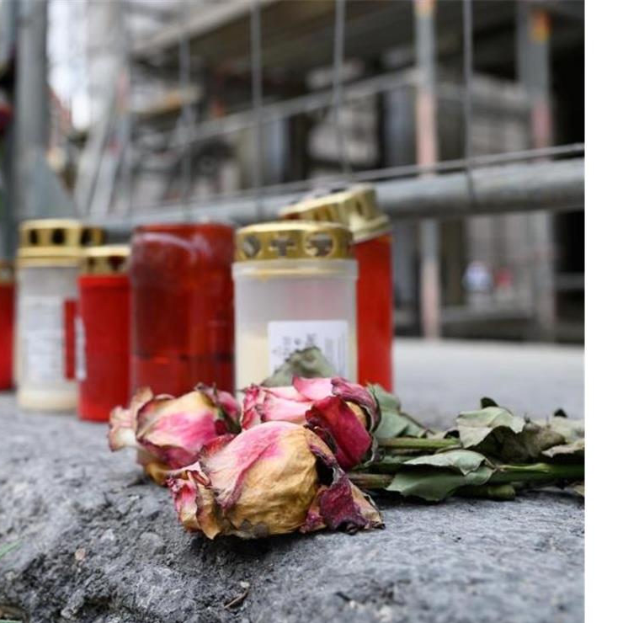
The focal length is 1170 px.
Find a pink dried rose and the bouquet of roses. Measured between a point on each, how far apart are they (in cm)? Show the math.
Pink dried rose: at (268, 487), depth ≈ 49.8 cm
Bouquet of roses: at (327, 451), depth ≈ 51.3 cm
Gap across the image ≈ 3.1 cm
Depth gap = 51.3 − 49.8 = 1.5 cm
Distance = √(gap across the image² + depth gap²) = √(3.1² + 1.5²) = 3.4 cm
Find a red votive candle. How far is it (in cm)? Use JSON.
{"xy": [369, 273], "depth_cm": 71.1}
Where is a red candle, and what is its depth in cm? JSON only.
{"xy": [103, 332], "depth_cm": 79.7}
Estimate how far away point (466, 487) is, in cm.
55.7
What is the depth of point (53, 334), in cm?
87.2
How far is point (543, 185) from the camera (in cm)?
71.9
